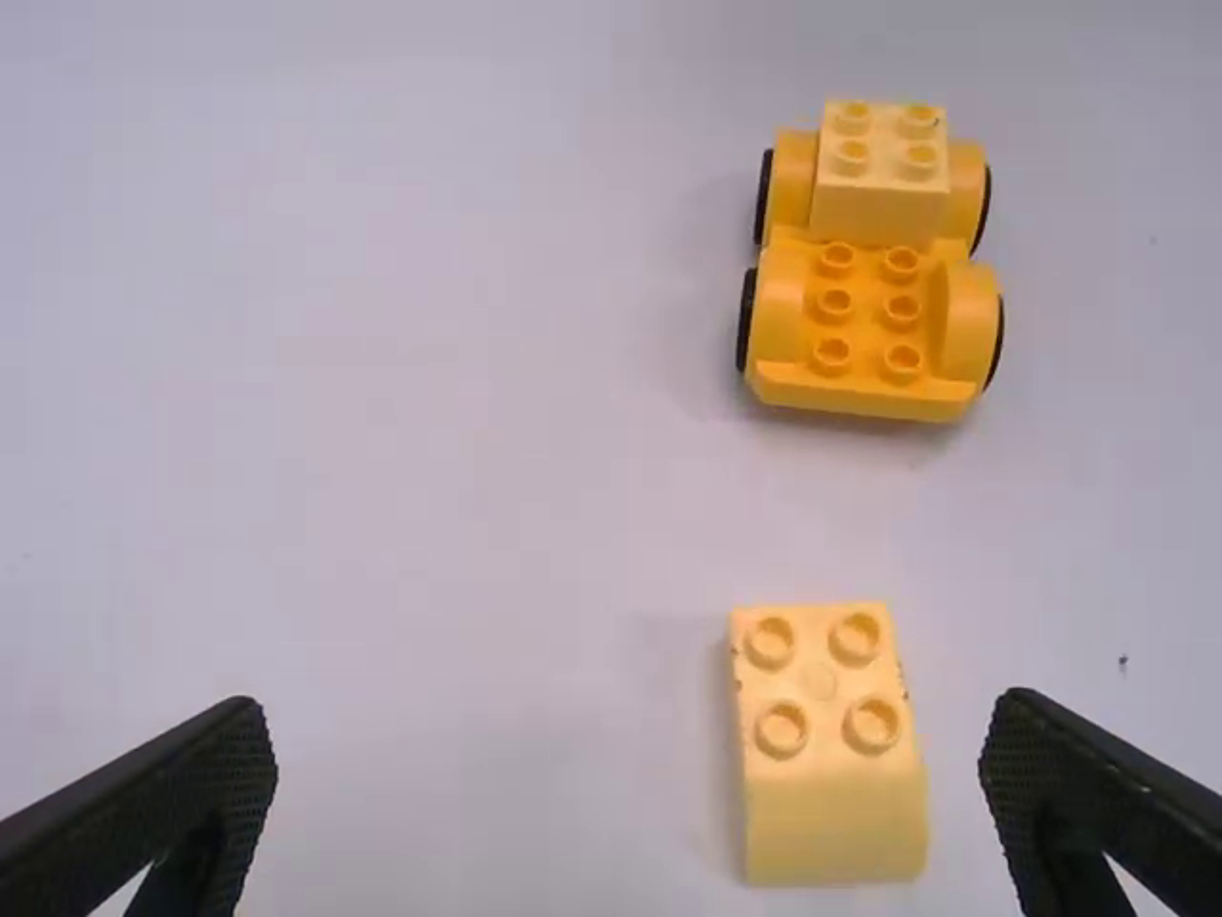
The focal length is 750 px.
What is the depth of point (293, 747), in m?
0.160
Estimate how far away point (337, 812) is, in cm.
15.3
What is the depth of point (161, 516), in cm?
19.3
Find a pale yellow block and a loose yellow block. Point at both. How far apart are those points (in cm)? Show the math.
Pale yellow block: at (879, 209), depth ≈ 18.6 cm
Loose yellow block: at (835, 831), depth ≈ 13.3 cm
Gap across the image ≈ 13.3 cm
Depth gap = 18.6 - 13.3 = 5.3 cm
Distance = √(gap across the image² + depth gap²) = √(13.3² + 5.3²) = 14.3 cm
